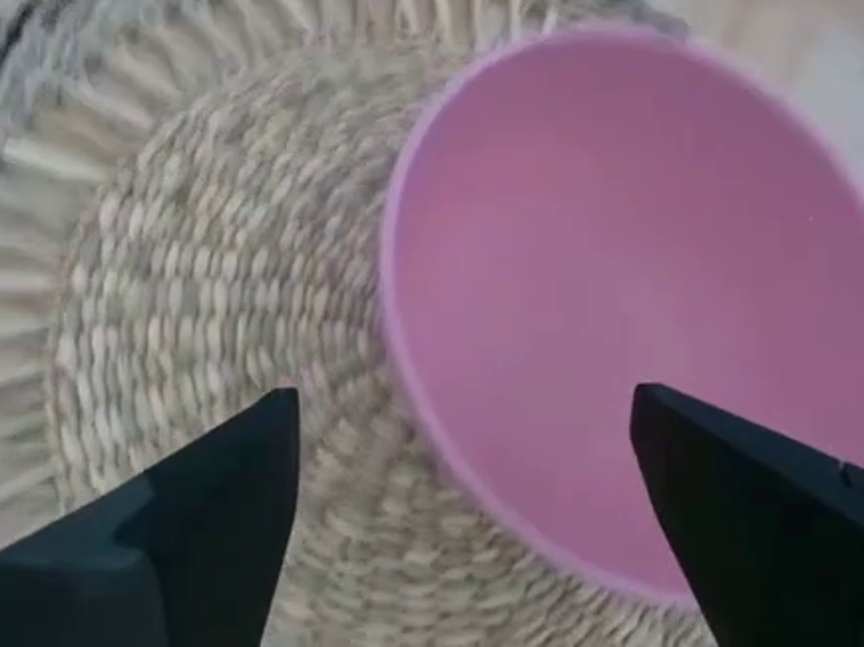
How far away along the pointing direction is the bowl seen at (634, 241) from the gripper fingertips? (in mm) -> 114 mm
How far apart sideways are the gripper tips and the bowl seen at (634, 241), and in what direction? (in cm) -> right 6.7 cm
